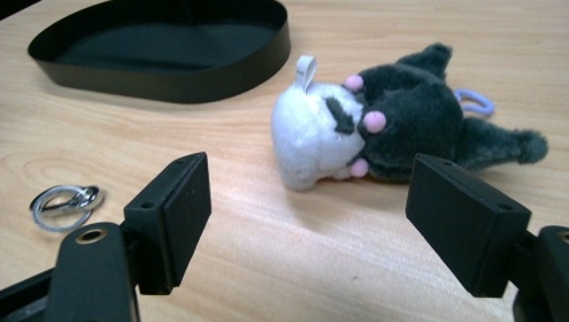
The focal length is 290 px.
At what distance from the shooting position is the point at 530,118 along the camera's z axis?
18.3cm

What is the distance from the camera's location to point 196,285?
0.473ft

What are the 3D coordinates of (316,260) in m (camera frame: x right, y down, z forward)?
(0.016, 0.049, 0.144)

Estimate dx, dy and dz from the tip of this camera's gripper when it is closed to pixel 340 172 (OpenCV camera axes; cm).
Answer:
(2.1, 0.0, 4.4)

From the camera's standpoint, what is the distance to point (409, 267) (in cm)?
13.5

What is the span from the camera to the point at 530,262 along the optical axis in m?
0.061

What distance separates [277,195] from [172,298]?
0.076m

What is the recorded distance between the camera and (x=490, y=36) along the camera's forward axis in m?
0.250

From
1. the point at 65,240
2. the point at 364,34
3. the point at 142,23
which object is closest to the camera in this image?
the point at 65,240

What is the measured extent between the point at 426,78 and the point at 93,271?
0.155 metres

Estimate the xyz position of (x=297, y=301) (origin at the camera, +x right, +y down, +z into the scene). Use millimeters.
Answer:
(6, 64, 132)

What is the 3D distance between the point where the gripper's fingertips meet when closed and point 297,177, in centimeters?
4.1

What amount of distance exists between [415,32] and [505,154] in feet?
0.601

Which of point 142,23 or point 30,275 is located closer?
point 30,275

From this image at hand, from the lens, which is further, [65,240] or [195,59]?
[195,59]

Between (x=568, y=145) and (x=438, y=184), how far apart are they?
0.146 metres

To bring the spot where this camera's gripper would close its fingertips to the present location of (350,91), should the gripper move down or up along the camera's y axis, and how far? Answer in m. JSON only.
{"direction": "up", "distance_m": 0.042}

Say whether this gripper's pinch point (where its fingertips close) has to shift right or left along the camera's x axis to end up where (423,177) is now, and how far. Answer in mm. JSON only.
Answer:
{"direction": "right", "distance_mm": 34}

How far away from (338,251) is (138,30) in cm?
37.0

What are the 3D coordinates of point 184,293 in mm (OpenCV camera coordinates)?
(-49, 65, 142)

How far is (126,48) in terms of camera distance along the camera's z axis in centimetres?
33.6

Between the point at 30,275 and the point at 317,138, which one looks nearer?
the point at 317,138

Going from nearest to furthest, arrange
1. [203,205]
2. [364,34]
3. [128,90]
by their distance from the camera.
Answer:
[203,205] < [128,90] < [364,34]

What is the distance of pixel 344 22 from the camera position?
308 mm

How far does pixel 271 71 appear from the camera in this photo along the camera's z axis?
0.252 metres

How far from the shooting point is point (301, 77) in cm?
14.5

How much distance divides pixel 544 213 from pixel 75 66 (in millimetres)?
360
